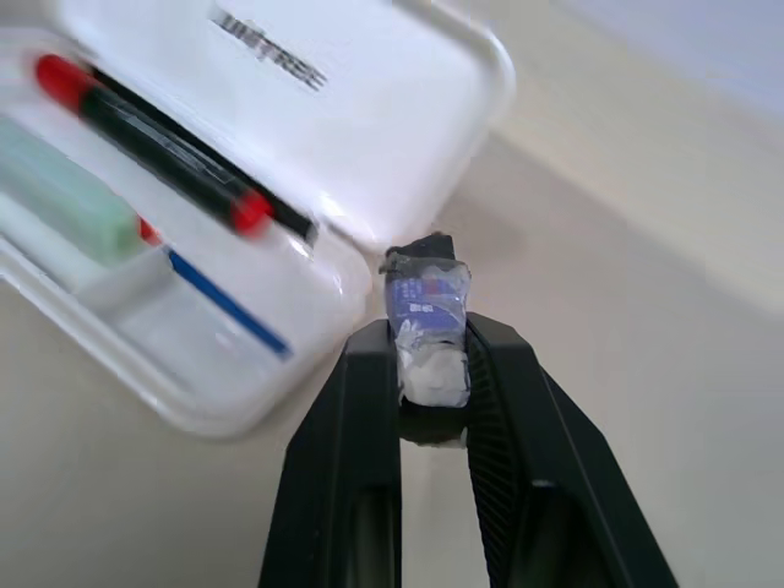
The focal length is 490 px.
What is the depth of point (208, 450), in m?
0.141
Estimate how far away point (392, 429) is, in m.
0.063
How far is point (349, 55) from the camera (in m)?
0.192
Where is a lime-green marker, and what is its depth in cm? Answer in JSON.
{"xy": [66, 196], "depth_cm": 16.8}
